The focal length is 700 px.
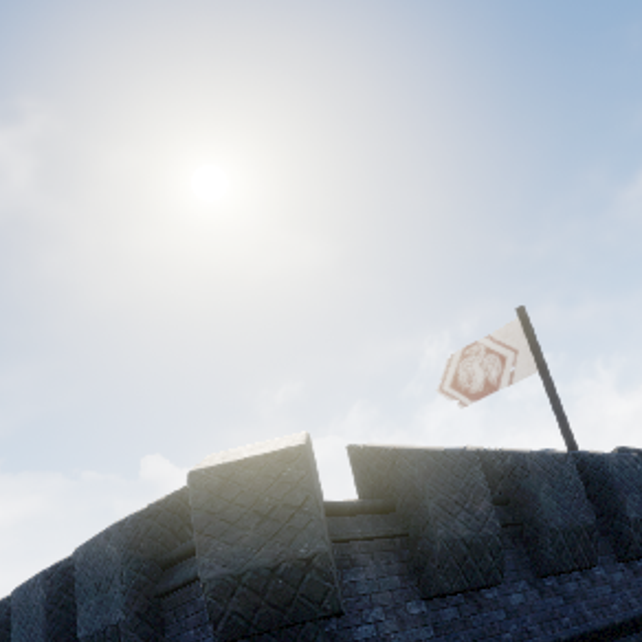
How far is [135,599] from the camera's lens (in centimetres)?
877

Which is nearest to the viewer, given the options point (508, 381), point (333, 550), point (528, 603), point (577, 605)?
point (333, 550)

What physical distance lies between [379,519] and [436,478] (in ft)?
3.05

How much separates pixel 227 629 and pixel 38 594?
15.6 feet

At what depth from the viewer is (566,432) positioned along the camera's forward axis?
1518 cm

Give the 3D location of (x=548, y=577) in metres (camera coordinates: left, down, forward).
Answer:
(-3.45, 3.98, 10.39)

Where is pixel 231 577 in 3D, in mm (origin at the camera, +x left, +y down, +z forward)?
(911, 2755, 7330)

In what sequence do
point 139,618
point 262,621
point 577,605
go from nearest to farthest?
1. point 262,621
2. point 139,618
3. point 577,605

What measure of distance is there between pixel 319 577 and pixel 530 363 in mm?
10278

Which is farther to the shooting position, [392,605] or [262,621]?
[392,605]

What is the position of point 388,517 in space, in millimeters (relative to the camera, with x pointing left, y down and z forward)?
(-882, 2631, 8955)

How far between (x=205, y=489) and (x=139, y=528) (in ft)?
6.79

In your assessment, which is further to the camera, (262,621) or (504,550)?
(504,550)

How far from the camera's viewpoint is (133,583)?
8.85m

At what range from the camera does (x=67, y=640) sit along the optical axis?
10.4 m

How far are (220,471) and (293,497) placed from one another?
0.87 m

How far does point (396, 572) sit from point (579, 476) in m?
4.37

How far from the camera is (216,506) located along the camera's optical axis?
25.1 ft

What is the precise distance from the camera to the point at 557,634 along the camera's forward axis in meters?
9.83

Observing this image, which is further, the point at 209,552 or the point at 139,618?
the point at 139,618

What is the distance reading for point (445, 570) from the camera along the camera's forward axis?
28.0 feet

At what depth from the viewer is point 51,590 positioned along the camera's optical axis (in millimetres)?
10619

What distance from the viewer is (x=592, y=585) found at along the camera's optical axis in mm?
10995
